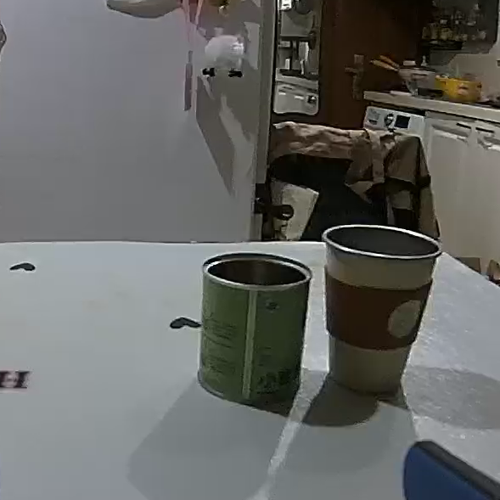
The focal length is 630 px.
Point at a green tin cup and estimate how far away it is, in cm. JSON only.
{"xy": [255, 296], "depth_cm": 38.8}
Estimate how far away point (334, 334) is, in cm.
42.9
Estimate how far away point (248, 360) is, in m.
0.404
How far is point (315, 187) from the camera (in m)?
1.449
